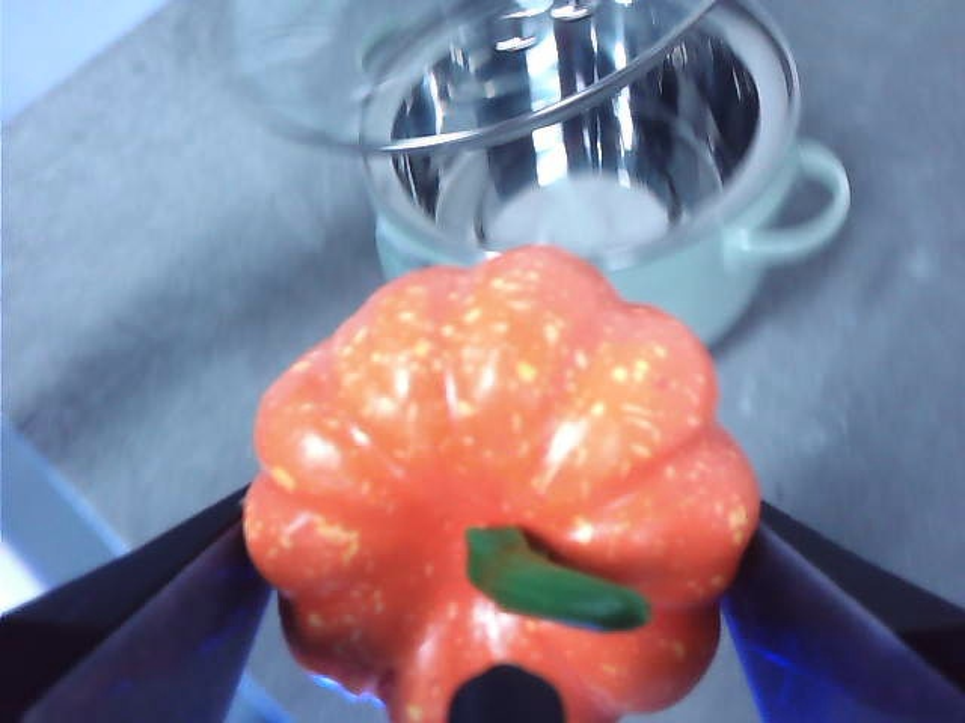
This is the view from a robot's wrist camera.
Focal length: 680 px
Q: fingertip offset to the pumpkin near (505, 488) in gripper frame?
0.1 cm right, 2.7 cm up and 4.3 cm back
